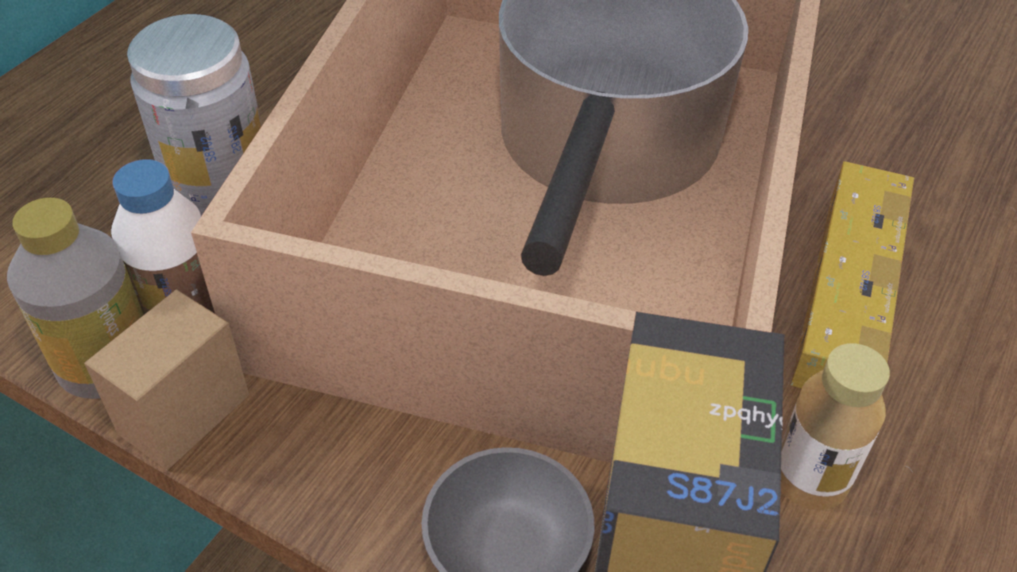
Relative to the camera, the jar seen at x=194, y=101 sits at a depth of 60.1 cm.
The actual distance between the jar seen at x=194, y=101 and the spot at x=101, y=394 is close to 17.2 cm.
For the bowl seen at x=508, y=515 versus the spot at x=350, y=91, the deeper object is the spot at x=350, y=91.
Depth comparison of the spot at x=605, y=32 and the box seen at x=695, y=450: the farther is the spot at x=605, y=32.
Depth-wise, the spot at x=495, y=125 exceeds the spot at x=427, y=277 by 25.9 cm.
